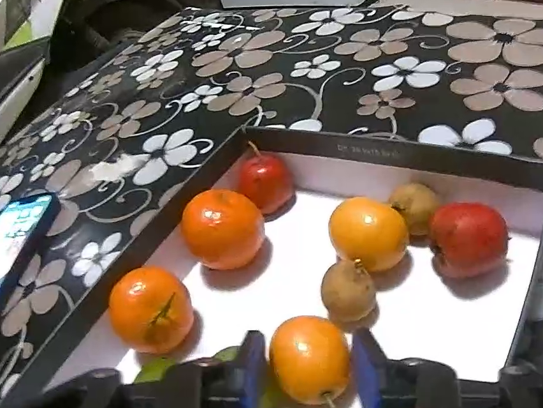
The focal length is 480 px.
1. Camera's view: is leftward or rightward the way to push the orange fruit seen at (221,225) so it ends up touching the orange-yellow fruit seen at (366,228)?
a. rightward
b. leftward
a
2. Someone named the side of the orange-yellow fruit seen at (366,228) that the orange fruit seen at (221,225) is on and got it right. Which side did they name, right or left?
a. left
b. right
a
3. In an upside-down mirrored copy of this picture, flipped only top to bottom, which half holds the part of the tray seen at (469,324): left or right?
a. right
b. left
a
